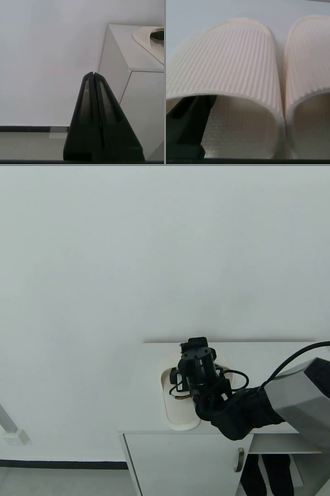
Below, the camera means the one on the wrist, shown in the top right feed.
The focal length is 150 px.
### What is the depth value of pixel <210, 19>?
roughly 21.6 centimeters

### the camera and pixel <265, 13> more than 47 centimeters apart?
nope

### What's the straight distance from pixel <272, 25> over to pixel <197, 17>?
roughly 10.6 centimeters

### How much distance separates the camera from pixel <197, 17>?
roughly 22.0 centimeters

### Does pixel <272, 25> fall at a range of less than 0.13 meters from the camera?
nope

